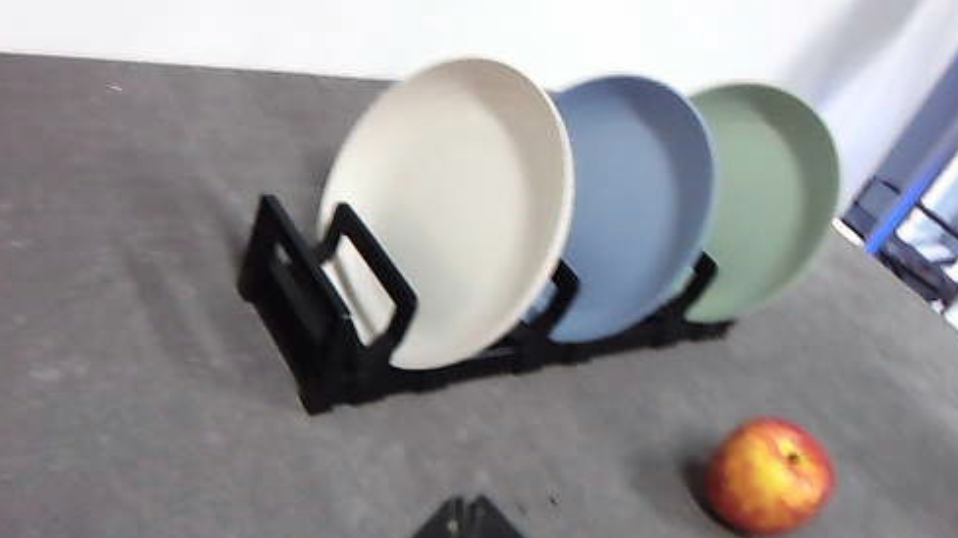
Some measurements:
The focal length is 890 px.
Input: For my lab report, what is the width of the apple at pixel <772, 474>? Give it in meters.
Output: 0.080
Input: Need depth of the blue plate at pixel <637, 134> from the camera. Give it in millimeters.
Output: 653
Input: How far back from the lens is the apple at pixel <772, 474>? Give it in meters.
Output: 0.557
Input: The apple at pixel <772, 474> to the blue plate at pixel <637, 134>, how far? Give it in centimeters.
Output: 26.2
